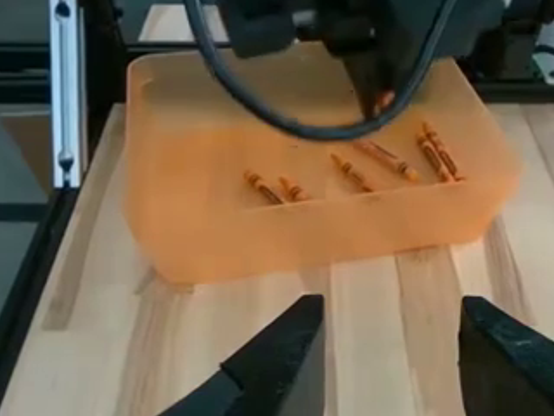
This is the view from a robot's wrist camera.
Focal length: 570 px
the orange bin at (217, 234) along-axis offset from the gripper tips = 8.8 in
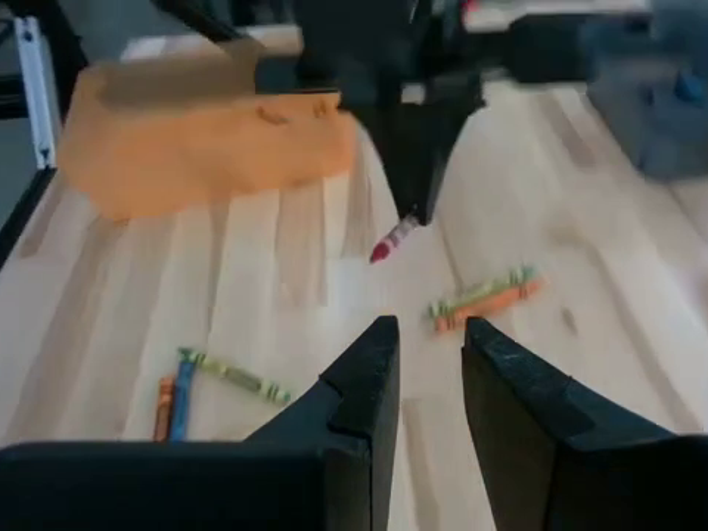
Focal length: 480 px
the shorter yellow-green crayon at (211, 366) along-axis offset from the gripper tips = 7.2 in
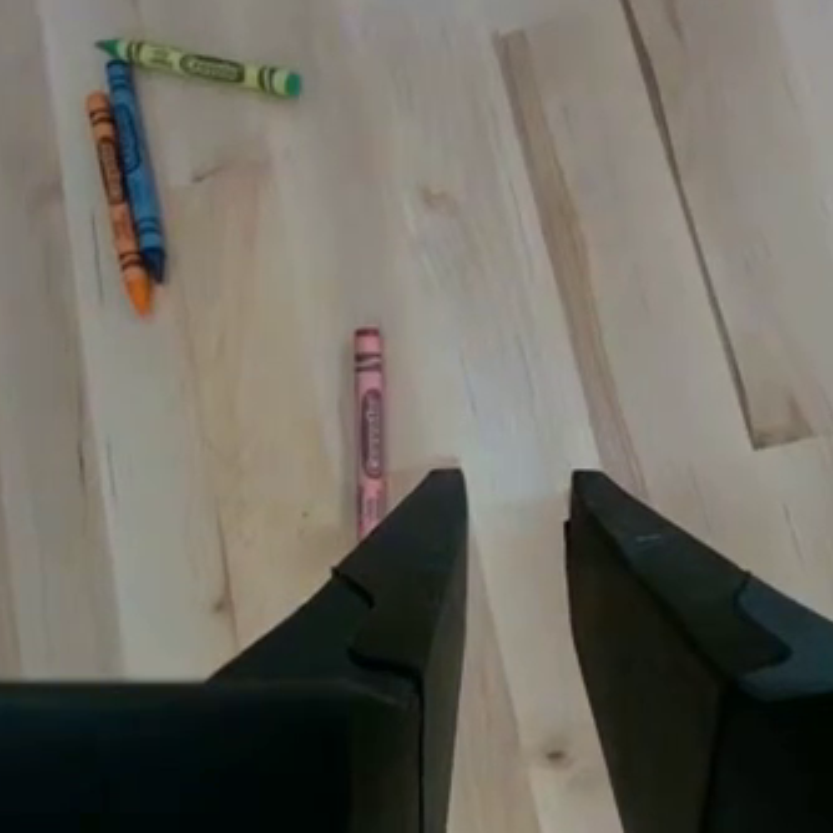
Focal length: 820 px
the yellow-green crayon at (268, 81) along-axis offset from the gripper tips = 8.5 in
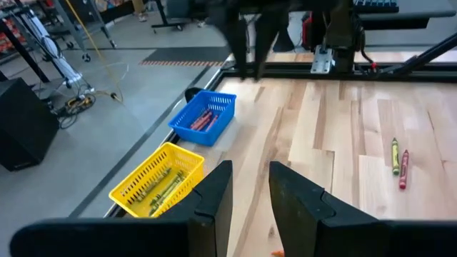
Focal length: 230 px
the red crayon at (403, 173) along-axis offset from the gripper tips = 10.0 in
